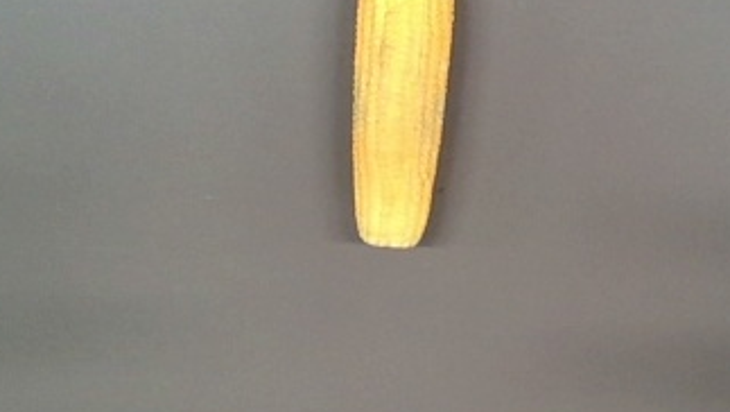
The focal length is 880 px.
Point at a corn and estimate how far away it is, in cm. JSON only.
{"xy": [401, 100], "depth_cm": 45.6}
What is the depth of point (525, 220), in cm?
52.3
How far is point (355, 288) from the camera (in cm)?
53.4
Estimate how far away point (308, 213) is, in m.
0.52
